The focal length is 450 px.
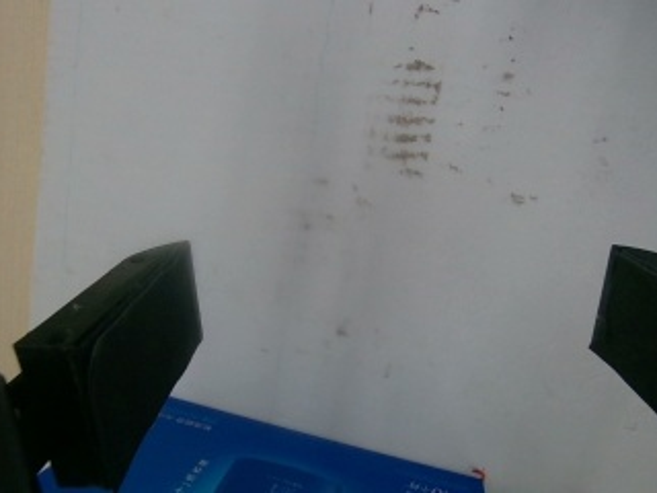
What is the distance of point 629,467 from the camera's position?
10.81 inches

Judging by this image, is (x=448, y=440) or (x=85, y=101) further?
(x=85, y=101)

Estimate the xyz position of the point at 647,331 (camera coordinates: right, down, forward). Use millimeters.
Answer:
(56, 15, 75)

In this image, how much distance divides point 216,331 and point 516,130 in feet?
0.798

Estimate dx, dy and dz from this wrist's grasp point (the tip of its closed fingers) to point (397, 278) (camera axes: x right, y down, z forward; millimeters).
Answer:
(30, 13, 180)

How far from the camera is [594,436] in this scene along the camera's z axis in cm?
27.7

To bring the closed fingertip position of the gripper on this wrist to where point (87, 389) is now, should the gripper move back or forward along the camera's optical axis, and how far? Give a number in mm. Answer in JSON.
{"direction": "back", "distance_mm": 49}

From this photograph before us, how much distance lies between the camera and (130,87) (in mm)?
319

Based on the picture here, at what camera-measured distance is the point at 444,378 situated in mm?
293

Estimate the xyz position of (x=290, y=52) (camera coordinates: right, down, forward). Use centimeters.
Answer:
(-2.4, -12.7, 29.2)

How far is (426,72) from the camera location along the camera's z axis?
0.275m

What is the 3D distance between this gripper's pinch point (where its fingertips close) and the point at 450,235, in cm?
18.1

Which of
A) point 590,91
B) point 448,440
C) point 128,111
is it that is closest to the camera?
point 590,91

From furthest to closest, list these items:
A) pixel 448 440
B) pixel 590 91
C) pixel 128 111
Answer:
pixel 128 111 → pixel 448 440 → pixel 590 91

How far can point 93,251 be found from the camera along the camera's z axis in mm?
340

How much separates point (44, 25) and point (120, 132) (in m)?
0.111

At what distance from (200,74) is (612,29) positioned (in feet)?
0.850

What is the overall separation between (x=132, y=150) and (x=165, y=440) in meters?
0.198

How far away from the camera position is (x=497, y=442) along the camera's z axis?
290mm

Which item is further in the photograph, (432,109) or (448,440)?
(448,440)

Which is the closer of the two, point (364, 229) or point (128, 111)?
point (364, 229)

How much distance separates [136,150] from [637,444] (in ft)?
1.276

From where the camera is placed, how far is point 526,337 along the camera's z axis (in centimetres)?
27.9

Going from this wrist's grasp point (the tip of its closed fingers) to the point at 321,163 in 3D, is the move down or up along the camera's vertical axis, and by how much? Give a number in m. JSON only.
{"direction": "up", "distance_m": 0.062}

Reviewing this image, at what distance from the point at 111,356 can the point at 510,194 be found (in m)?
0.255

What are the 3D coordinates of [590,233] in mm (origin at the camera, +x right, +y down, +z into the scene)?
(161, -8, 265)

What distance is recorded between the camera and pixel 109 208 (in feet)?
1.092
